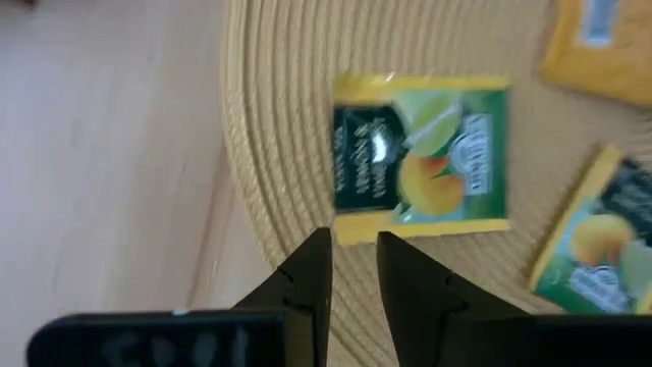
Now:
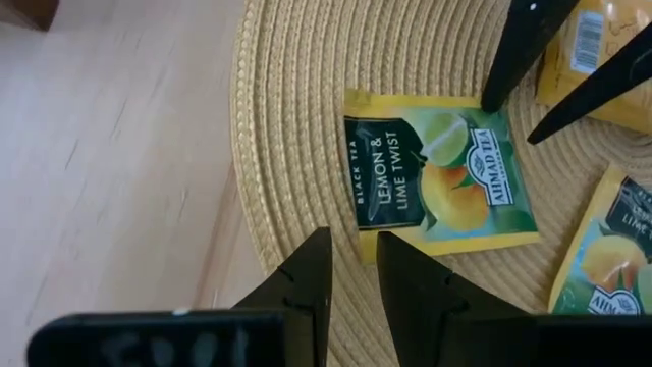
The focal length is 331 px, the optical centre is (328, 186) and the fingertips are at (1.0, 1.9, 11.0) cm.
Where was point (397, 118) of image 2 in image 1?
[387, 105]
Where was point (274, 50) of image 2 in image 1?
[263, 38]
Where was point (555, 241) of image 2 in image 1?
[544, 220]
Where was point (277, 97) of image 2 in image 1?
[267, 89]
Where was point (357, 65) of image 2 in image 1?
[349, 49]
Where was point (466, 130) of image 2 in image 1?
[457, 117]
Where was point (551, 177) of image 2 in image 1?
[543, 160]
